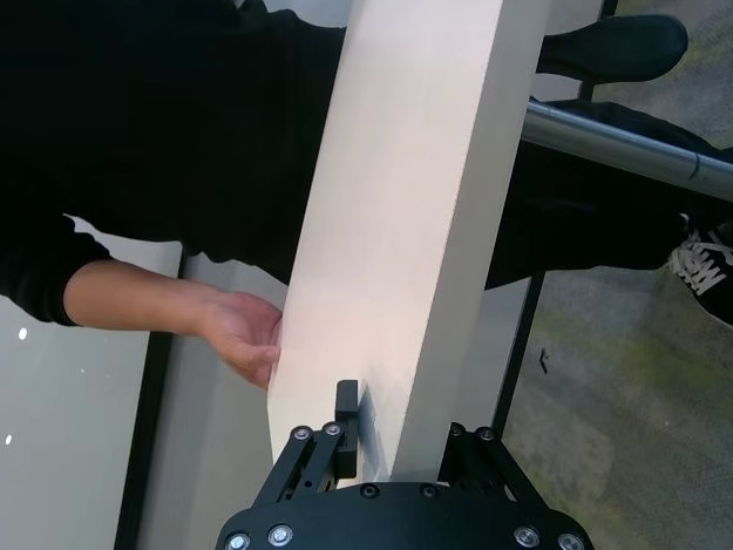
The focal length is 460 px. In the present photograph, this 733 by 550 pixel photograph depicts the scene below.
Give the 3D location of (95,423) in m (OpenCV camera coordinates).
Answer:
(-0.676, 0.372, 1.129)

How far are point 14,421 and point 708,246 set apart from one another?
4.877ft

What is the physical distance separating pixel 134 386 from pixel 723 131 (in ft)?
4.59

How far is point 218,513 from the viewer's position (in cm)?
124.9

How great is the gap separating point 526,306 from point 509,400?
27.9 centimetres

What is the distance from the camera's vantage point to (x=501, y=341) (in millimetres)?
1417

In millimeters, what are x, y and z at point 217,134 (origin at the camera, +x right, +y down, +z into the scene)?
(-169, -160, 521)

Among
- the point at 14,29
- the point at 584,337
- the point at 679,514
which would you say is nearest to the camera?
the point at 14,29

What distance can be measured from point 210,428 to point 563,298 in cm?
99.2

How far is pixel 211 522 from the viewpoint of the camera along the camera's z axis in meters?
1.25

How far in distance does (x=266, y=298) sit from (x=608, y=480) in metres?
0.89

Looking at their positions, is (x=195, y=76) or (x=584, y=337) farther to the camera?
(x=584, y=337)

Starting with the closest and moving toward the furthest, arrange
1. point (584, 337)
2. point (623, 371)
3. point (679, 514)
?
point (679, 514) < point (623, 371) < point (584, 337)

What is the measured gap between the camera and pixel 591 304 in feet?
3.62

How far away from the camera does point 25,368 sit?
106.8cm

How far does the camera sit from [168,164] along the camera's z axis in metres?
0.52

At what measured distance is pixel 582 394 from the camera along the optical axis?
1078 millimetres

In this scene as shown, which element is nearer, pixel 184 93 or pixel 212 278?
pixel 184 93

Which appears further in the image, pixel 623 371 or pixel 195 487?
pixel 195 487

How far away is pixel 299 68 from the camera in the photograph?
21.25 inches

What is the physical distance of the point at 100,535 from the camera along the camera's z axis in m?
1.17

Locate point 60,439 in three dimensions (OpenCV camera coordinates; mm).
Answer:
(-752, 404, 1109)

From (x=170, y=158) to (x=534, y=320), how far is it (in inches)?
42.32
